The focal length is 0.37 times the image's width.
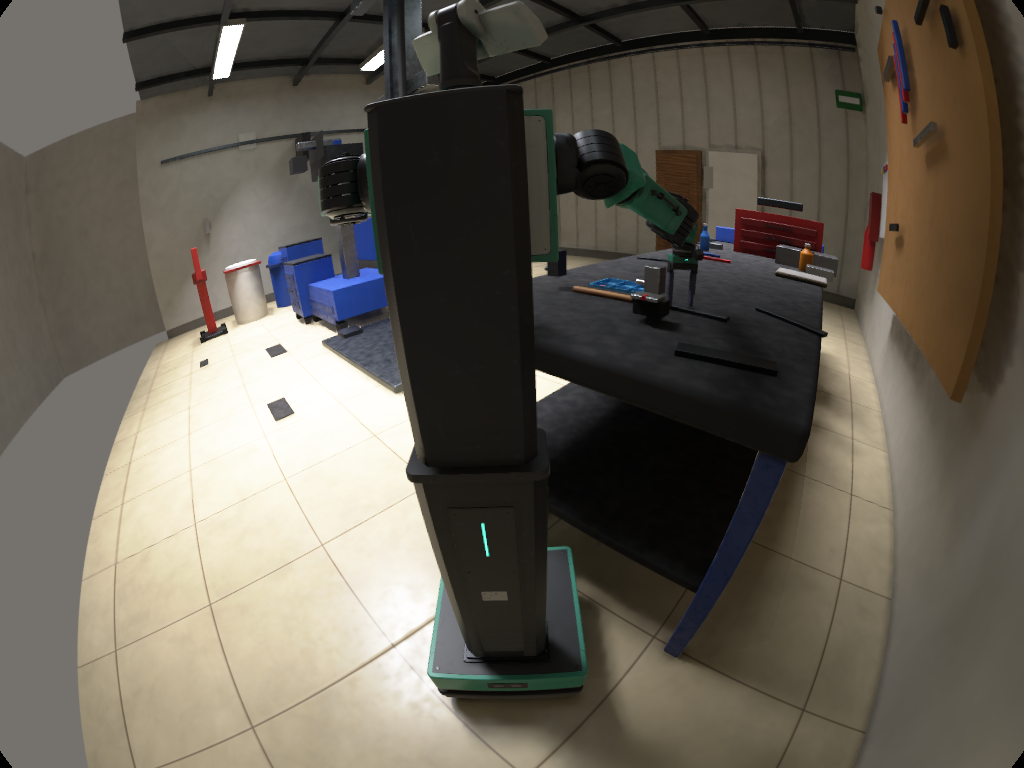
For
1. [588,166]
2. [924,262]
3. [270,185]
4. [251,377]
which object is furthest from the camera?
[270,185]

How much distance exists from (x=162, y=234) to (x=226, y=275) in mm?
2050

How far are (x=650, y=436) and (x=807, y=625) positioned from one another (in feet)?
3.21

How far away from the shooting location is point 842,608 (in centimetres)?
84.9

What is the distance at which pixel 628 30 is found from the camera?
15.011ft

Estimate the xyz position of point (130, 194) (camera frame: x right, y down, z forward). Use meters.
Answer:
(-8.124, -4.036, 4.374)

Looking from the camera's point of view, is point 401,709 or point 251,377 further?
point 251,377

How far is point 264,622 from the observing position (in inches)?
39.63

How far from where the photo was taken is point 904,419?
1.36 m

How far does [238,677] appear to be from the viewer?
0.78 metres

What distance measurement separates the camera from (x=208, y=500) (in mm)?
1573

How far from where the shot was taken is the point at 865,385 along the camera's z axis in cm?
225.3

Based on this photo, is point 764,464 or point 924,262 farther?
point 924,262

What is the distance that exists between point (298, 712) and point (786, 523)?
78.45 inches

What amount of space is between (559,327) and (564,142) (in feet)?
1.63

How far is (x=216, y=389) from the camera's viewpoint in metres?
2.89

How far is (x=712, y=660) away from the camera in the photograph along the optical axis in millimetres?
854

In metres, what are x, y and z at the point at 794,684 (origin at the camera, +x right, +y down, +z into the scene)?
(0.886, 0.942, 0.681)

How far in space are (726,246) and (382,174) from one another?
3.28m

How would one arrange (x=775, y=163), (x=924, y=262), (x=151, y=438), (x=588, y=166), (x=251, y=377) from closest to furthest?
(x=588, y=166) < (x=924, y=262) < (x=151, y=438) < (x=251, y=377) < (x=775, y=163)

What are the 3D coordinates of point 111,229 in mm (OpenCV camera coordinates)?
(-8500, -3279, 4296)

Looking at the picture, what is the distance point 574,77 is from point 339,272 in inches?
262.69

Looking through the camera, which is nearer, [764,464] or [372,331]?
[764,464]
